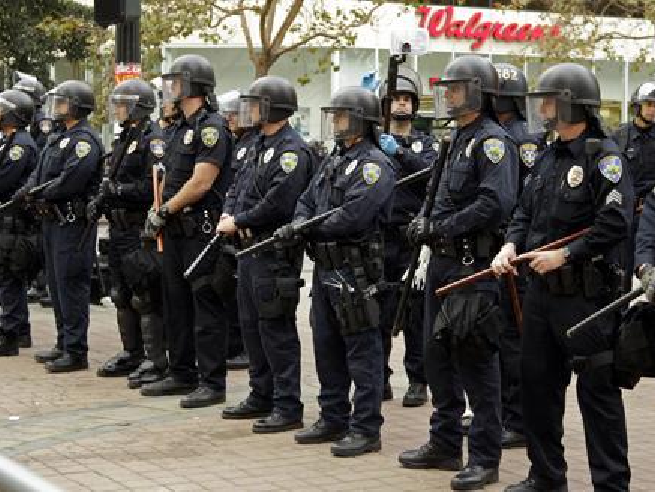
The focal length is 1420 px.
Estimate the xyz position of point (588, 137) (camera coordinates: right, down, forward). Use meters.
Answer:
(1.21, -0.50, 6.55)

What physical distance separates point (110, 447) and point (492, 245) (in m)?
2.51

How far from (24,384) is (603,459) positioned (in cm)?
527

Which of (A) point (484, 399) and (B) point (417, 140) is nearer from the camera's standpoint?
(A) point (484, 399)

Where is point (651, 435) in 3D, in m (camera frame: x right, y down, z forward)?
(1.88, 1.10, 8.17)

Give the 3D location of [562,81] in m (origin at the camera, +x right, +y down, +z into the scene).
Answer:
(1.09, -0.76, 6.57)

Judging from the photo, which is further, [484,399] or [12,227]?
[12,227]

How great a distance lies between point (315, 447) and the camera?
26.4ft

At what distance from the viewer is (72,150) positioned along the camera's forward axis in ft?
35.3

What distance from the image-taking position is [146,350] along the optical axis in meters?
10.3

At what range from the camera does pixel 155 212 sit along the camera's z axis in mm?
9460

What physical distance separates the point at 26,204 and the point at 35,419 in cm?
274

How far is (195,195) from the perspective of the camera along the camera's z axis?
9.32 meters

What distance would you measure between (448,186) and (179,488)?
204 cm

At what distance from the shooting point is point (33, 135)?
13427mm

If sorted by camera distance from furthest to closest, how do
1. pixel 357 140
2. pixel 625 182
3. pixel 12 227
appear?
pixel 12 227 > pixel 357 140 > pixel 625 182

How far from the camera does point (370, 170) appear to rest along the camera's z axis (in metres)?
7.83

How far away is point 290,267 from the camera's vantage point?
840cm

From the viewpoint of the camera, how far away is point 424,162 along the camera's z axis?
9.26 meters

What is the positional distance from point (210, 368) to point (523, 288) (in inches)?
95.4

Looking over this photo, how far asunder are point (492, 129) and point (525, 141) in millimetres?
960

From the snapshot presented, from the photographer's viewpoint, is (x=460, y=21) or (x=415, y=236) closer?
(x=415, y=236)

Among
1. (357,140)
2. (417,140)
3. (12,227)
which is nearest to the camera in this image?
(357,140)
